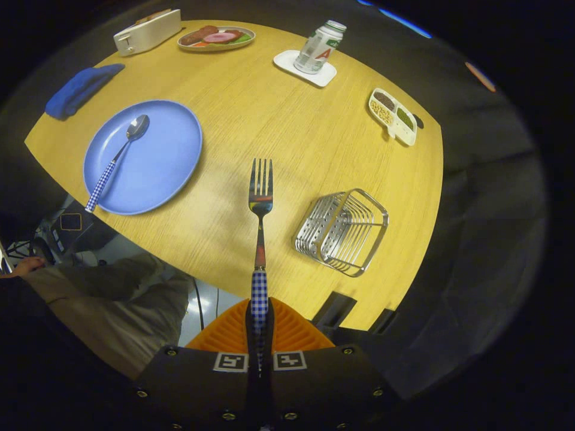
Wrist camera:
Q1. Please compute the straight-line distance between the round wooden table seen at 257,120 and the spot at 220,79. Measure in inches. No need to be exact. Just the number.
A1. 5

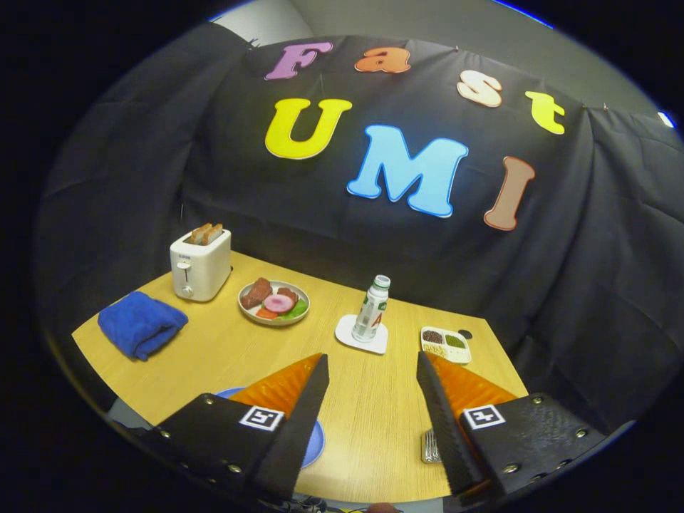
Q2. Please compute the straight-line distance between the food plate seen at 274,302 and the toaster seen at 200,265. Measure in inches. No need to be exact. Just the number.
A2. 9

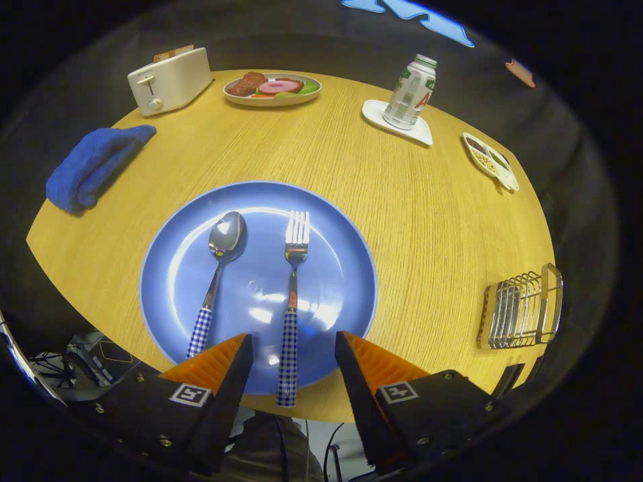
Q3. Please compute the straight-line distance between the blue plate seen at 183,268 and the round wooden worktop seen at 398,201. Measure in inches. No need to be exact. Just the number.
A3. 10

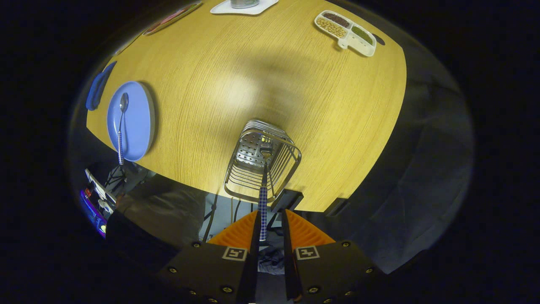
Q4. Please compute the straight-line distance between the fork seen at 263,198 and the table seen at 261,76. Measure in inches. No need to be exact. Just the number.
A4. 9

